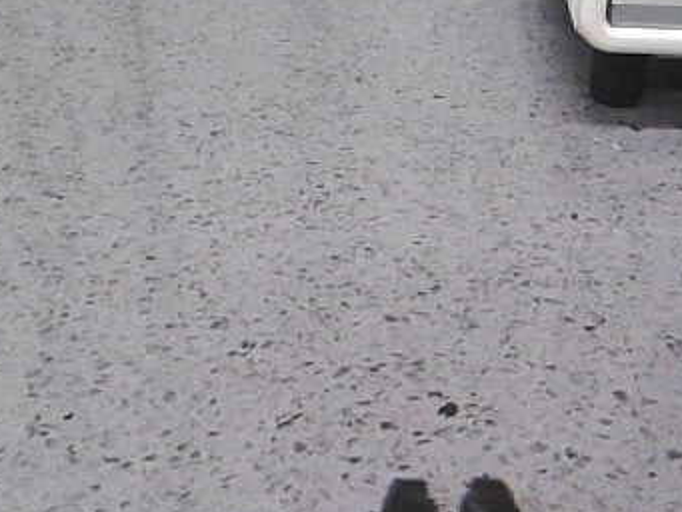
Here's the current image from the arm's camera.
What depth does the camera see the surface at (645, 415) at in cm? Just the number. 19.4
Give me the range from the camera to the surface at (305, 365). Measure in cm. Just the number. 21.1
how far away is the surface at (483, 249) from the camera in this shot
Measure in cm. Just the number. 24.6
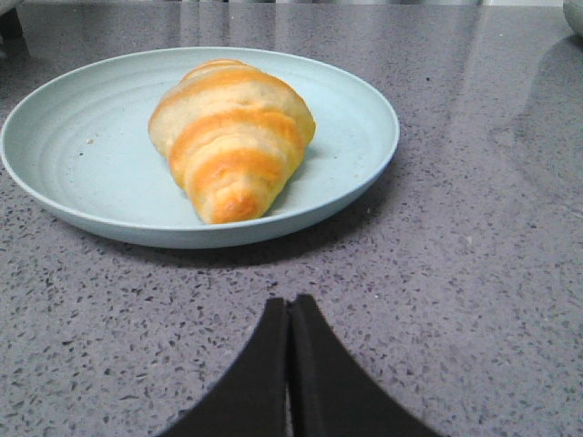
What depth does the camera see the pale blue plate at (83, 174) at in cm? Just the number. 23.3
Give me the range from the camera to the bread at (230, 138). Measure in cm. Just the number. 21.9
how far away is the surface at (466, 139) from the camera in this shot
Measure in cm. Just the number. 29.1
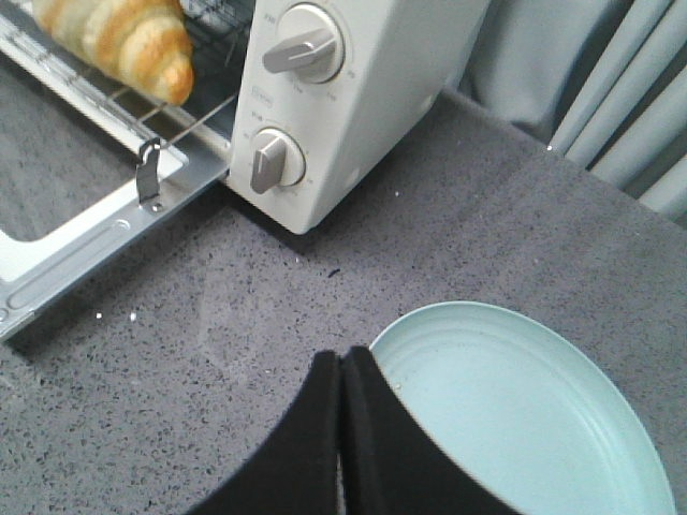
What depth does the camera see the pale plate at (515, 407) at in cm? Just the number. 35.0
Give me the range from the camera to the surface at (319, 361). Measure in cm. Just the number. 10.6
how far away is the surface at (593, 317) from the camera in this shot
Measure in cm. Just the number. 43.6
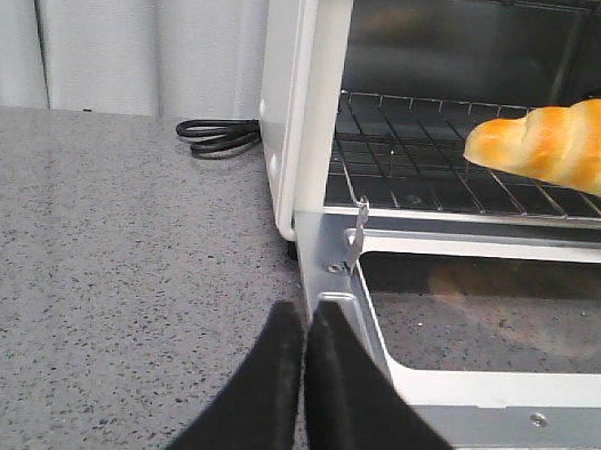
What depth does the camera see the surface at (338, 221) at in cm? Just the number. 33.5
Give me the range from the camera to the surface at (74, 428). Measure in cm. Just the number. 24.4
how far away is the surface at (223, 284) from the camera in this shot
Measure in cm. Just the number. 34.1
